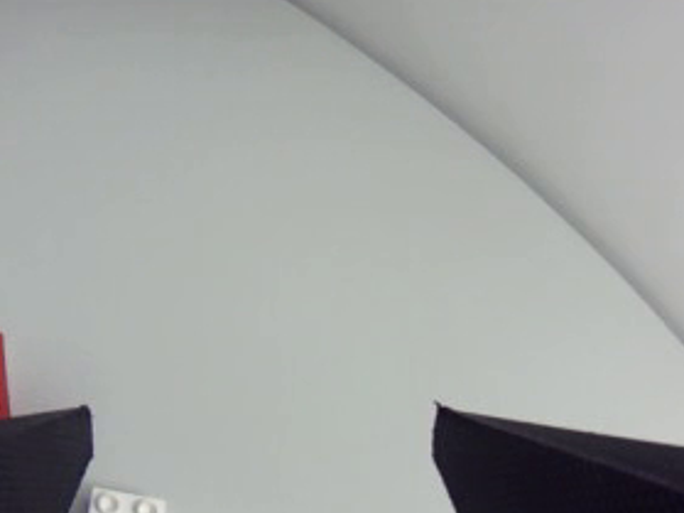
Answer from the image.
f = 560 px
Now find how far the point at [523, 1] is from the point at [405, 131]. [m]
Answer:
0.208 metres.
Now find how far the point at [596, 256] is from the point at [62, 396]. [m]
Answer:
0.567 metres.
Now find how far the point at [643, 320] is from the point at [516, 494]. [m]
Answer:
0.574 metres.
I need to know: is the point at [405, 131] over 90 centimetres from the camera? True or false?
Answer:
False.
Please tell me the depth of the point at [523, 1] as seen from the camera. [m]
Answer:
0.555 metres.
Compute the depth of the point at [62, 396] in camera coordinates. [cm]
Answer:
23.2 centimetres.
